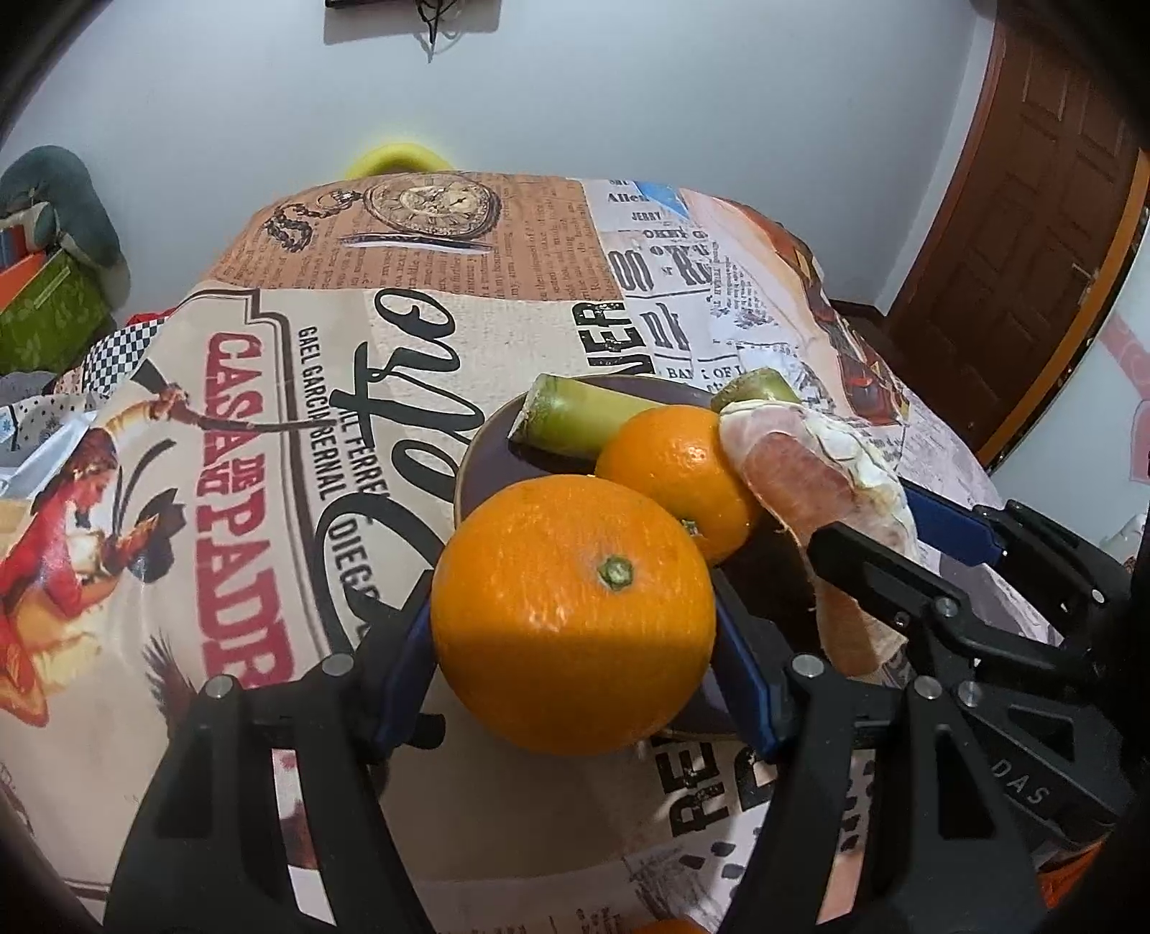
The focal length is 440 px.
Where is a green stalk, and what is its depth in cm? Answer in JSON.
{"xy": [565, 417], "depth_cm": 17.3}
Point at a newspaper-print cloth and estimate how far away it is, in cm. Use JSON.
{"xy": [369, 319], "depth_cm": 25.5}
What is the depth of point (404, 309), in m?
0.27
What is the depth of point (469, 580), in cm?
8.0
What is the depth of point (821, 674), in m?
0.07
